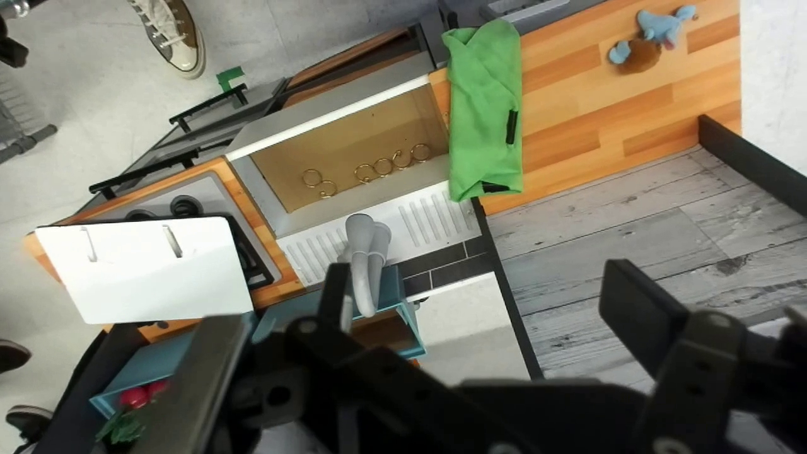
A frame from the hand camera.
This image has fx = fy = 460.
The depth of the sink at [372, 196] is 790 mm.
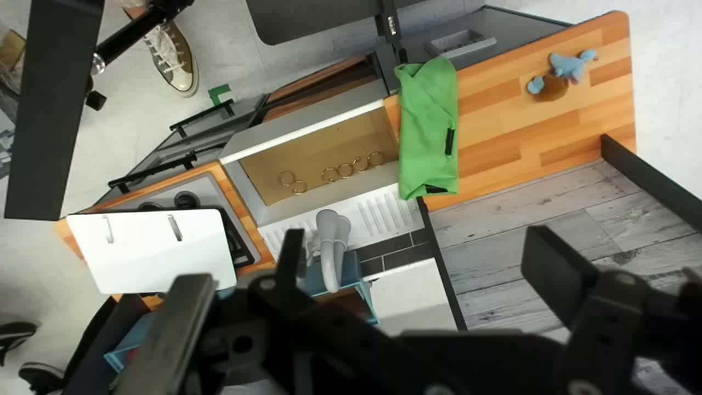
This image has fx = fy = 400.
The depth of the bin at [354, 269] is 703 mm.
